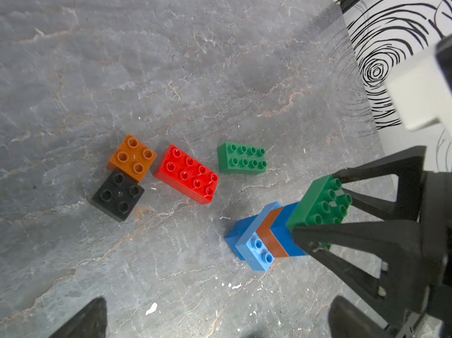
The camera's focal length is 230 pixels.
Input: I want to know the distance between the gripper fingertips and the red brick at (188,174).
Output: around 15.1 cm
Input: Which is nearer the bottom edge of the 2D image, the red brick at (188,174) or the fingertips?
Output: the fingertips
